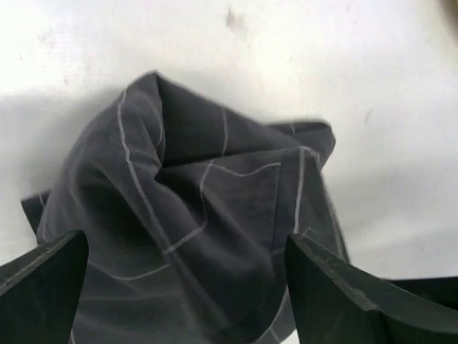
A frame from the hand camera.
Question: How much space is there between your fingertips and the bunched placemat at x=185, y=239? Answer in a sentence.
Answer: The Euclidean distance from the gripper fingertips to the bunched placemat at x=185, y=239 is 44 millimetres.

